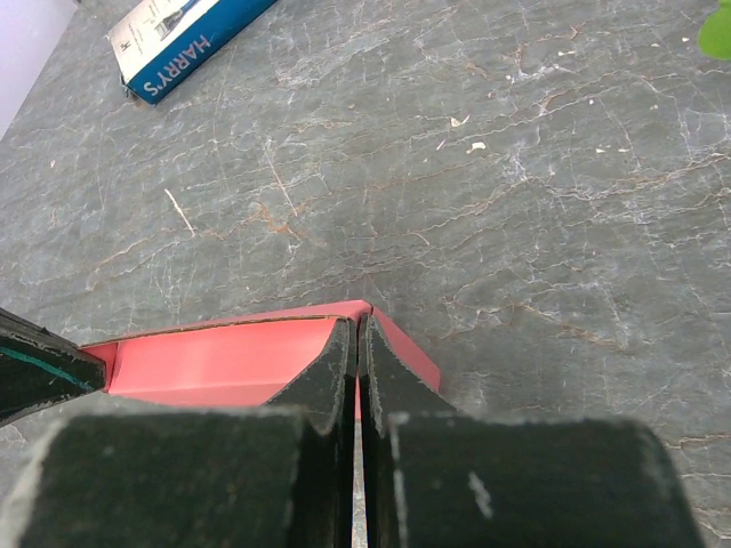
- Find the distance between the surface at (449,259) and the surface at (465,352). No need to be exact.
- About 51 mm.
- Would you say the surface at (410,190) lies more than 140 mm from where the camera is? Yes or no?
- Yes.
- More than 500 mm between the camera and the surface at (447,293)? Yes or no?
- No.
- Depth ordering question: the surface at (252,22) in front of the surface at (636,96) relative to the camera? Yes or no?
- No.
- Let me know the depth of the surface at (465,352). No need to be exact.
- About 217 mm.
